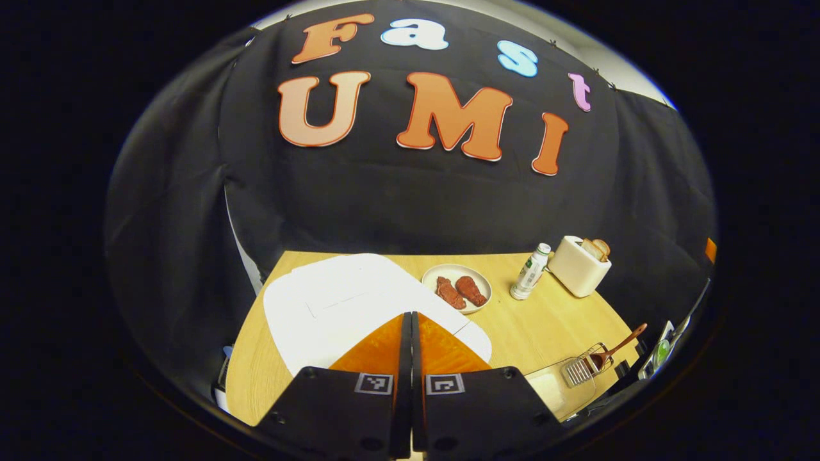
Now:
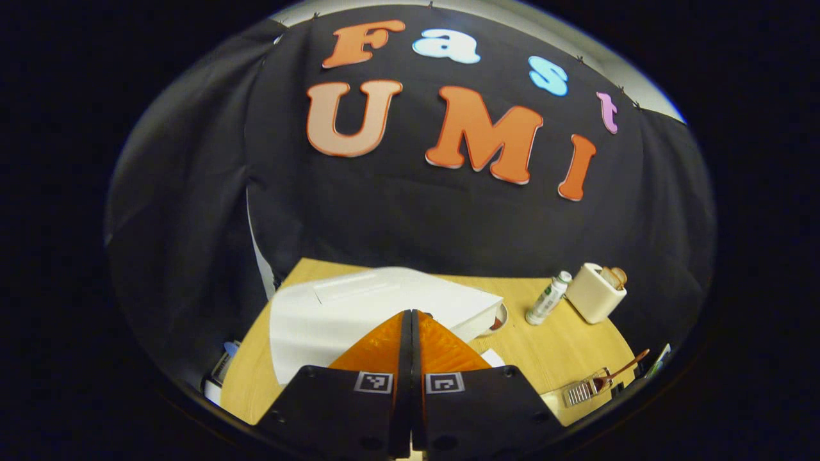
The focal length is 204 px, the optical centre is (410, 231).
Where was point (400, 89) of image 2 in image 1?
[368, 79]
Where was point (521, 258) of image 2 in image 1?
[500, 235]
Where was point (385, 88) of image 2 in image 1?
[354, 78]
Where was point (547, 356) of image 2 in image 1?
[537, 329]
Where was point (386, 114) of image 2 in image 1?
[356, 103]
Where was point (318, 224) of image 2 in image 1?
[297, 215]
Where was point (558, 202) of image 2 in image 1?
[532, 177]
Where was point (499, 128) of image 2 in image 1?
[468, 109]
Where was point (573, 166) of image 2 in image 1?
[546, 142]
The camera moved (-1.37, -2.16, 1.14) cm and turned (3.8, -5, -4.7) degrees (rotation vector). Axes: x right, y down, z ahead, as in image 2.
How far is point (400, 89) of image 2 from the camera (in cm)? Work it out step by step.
Match in image 1: (368, 79)
Lens distortion: too large to triangulate
Depth: about 46.4 cm
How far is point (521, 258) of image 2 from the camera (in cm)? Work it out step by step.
Match in image 1: (500, 235)
Lens distortion: too large to triangulate
Depth: about 69.6 cm
